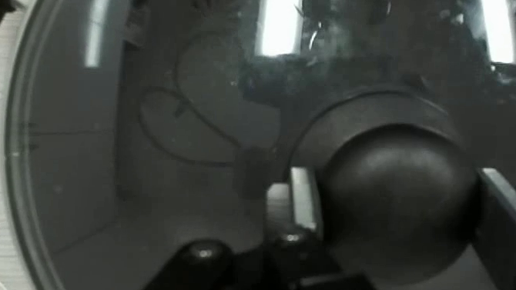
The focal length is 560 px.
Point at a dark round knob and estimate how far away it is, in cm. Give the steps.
Position in the image: (399, 188)
Opposite edges: (381, 280), (410, 129)
Size in the image = sqrt((410 - 381)^2 + (280 - 129)^2) = 154 px
Actual size ≈ 4.2 cm
Depth = focal length * actual size / size in the image = 560 * 4.2 / 154 = 15.3 cm
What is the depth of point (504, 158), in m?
0.198
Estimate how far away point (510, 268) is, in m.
0.139
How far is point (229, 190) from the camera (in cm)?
19.7
